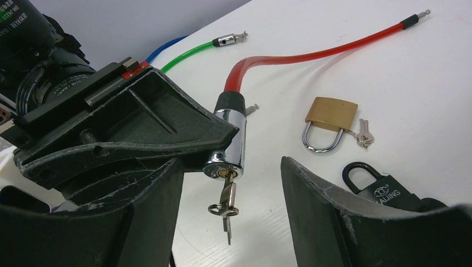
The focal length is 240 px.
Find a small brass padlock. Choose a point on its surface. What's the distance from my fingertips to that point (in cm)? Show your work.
Where the fingertips would meet: at (232, 161), depth: about 15.0 cm
Small brass padlock: at (332, 113), depth: about 37.3 cm
Ahead = object depth - fingertip depth = 37.3 - 15.0 = 22.3 cm
Right of the fingertips: about 15.3 cm
Down from the fingertips: about -4.9 cm
Straight-line distance = sqrt(ahead^2 + right^2 + down^2) = sqrt(22.3^2 + 15.3^2 + (-4.9)^2) = 27.5 cm
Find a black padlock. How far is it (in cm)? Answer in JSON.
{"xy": [386, 192], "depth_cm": 27.7}
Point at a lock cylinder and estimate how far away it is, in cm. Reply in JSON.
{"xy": [225, 163], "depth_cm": 13.6}
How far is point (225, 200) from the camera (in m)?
0.134
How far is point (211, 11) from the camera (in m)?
0.715
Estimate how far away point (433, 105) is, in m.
0.345
